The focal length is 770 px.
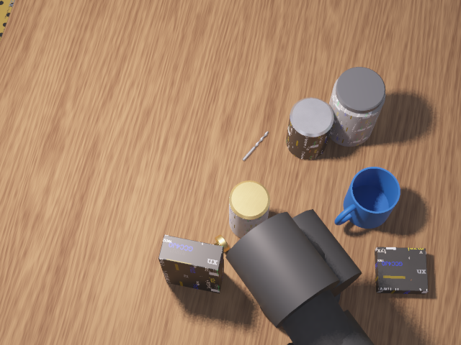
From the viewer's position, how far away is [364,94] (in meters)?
1.26

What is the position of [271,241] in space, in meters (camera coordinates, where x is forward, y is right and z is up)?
(0.987, 0.053, -0.088)

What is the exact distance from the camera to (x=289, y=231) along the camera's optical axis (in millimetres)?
1000

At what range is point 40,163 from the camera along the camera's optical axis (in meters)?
1.38

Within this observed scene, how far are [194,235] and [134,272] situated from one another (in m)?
0.12

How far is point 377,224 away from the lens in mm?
1324

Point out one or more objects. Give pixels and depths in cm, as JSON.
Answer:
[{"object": "can", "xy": [309, 128], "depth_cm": 128.8}]

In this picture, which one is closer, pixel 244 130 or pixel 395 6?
pixel 244 130

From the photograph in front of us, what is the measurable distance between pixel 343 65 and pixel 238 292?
0.48 metres

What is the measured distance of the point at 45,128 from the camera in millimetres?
1408

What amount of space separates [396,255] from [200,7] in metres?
0.61

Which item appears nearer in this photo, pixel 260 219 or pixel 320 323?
pixel 320 323

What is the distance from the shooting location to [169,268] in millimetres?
1199

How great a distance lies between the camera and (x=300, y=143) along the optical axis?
52.09 inches

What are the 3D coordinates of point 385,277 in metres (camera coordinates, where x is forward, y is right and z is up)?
(1.282, 0.257, -0.175)

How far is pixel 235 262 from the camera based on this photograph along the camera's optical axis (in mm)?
1010

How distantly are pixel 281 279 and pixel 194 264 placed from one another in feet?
0.70

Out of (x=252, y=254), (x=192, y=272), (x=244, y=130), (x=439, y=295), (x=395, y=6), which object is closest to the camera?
(x=252, y=254)
